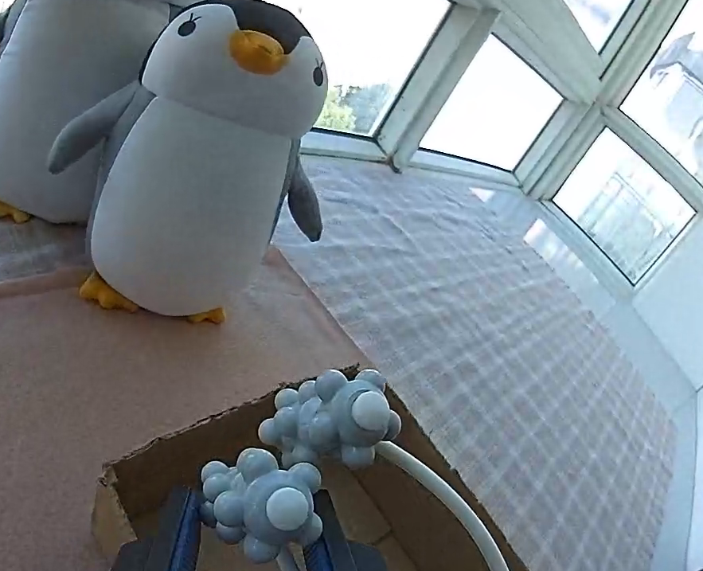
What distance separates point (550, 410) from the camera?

20.3 in, roughly.

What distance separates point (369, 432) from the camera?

3.9 in, roughly.

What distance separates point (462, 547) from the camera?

9.9 in, roughly.

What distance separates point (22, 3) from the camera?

9.8 in, roughly.

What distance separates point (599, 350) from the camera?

30.2 in, roughly.

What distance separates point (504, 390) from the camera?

19.3 in, roughly.

